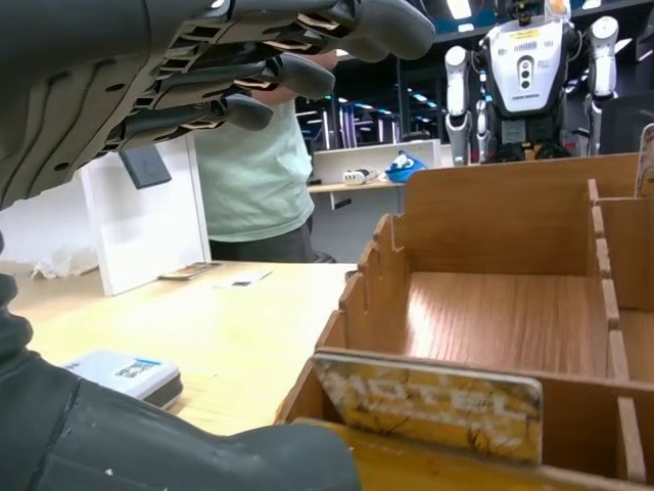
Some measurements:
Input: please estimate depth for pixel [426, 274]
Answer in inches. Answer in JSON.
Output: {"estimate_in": 11.6}
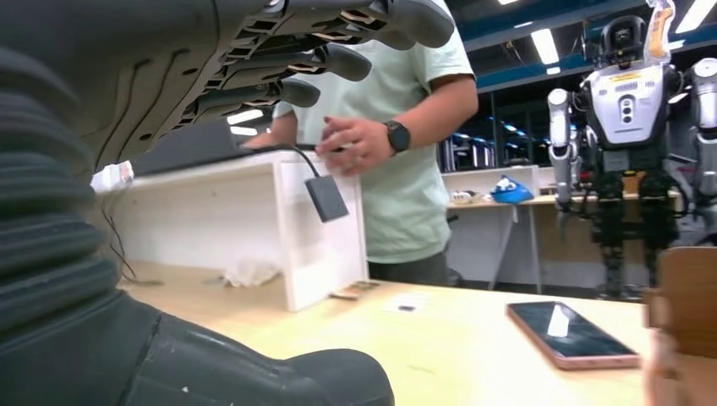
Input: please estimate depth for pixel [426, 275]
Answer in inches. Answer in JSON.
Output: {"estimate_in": 33.3}
